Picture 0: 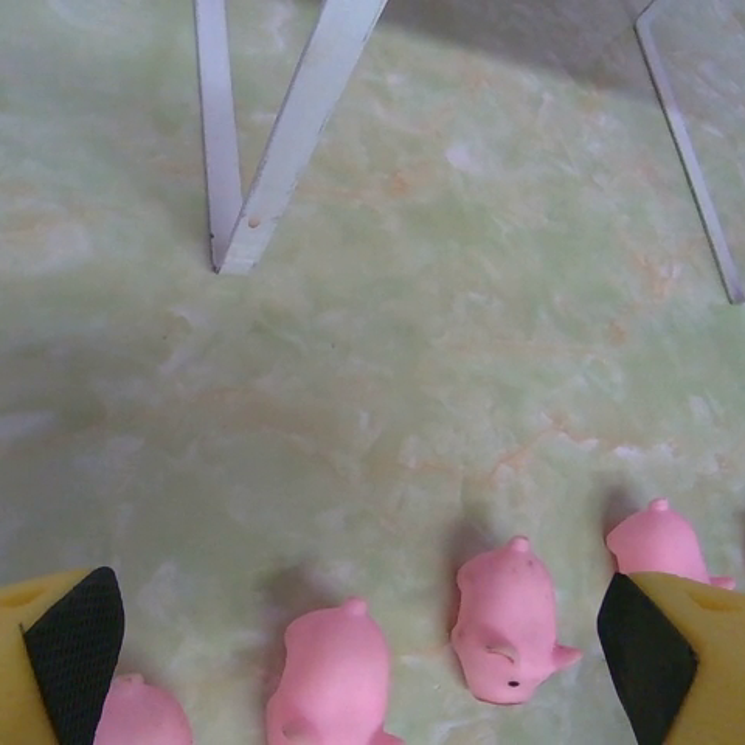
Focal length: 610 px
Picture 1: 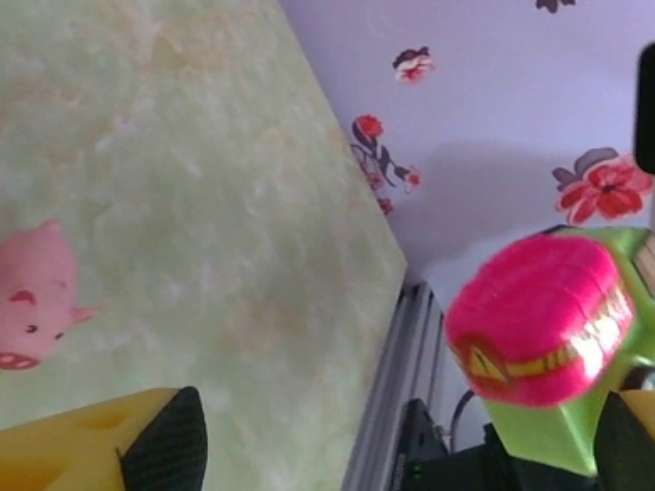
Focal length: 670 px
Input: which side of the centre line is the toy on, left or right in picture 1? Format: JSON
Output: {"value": "left"}
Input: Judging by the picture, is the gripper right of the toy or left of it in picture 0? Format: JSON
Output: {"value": "left"}
